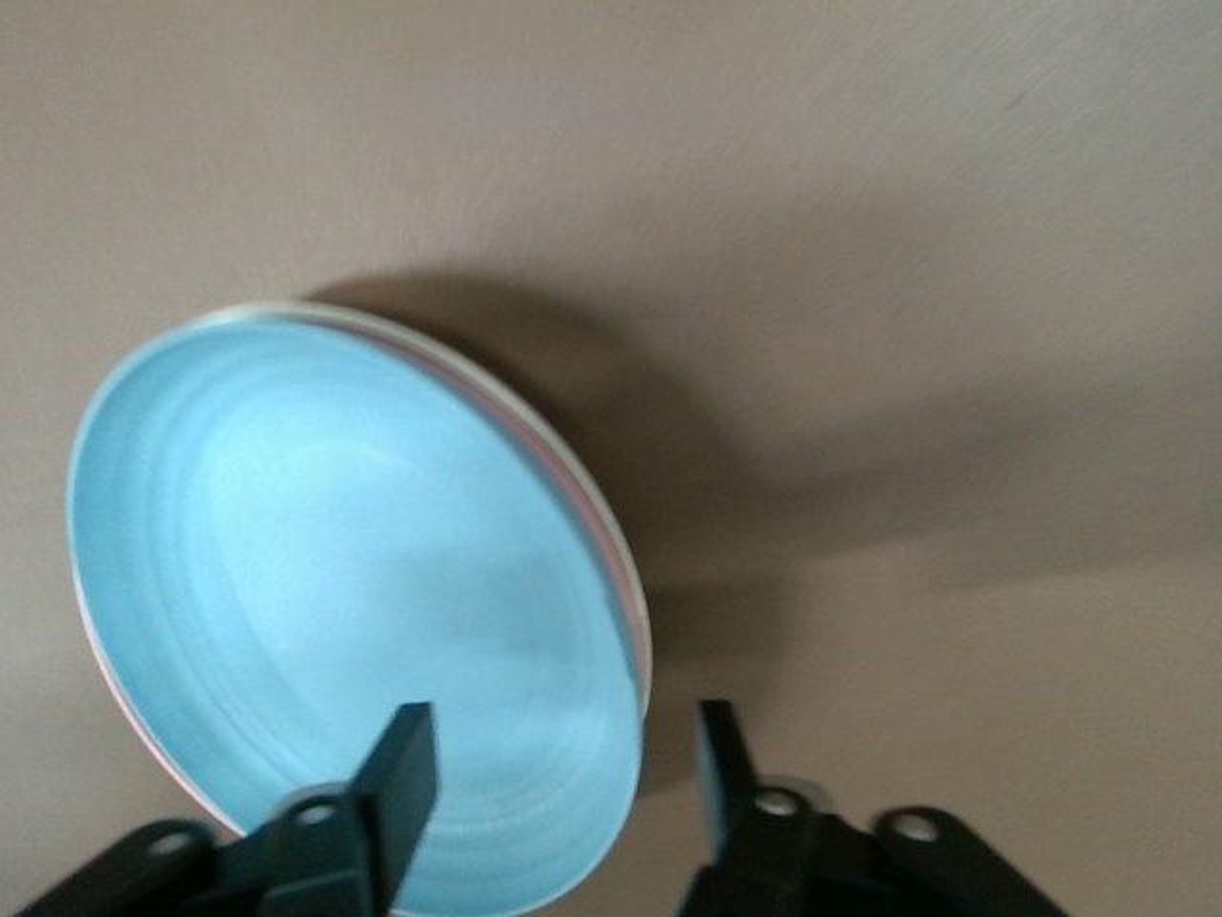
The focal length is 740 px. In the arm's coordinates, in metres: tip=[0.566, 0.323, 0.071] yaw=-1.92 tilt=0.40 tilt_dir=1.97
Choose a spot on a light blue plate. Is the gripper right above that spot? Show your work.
Light blue plate: pixel (344, 595)
Where the gripper would land: (623, 616)
Offset right in the image ≈ -0.096 m
Offset up in the image ≈ -0.012 m (measured in the arm's xy plane; from this camera angle, the point appears above the landing spot)
Image right, in the arm's axes = (cos(yaw), sin(yaw)) = (cos(-1.92), sin(-1.92)) = (-0.342, -0.940)
Image up, in the arm's axes = (-sin(yaw), cos(yaw)) = (0.940, -0.342)
Move = offset right * image right + offset up * image up = -0.096 * (-0.342, -0.940) + (-0.012) * (0.940, -0.342) = (0.022, 0.094) m
New position = tip + move = (0.566, 0.323) + (0.022, 0.094) = (0.588, 0.417) m
Length of the move = sqrt(0.022^2 + 0.094^2) = 0.097 m
Lined up (within 0.02 m)? 0.097 >= 0.02, so no
